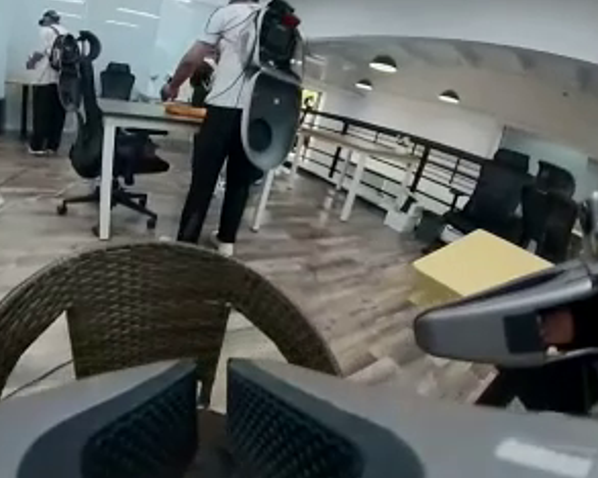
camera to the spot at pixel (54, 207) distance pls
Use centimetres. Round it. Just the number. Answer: 170
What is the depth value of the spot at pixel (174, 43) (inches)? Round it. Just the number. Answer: 163
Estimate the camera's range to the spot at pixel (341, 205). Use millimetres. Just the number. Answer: 3850
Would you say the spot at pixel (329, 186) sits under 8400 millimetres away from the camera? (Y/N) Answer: Y
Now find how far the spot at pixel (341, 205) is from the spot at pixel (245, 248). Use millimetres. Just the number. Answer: 2020
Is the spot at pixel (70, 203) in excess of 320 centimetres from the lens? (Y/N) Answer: N
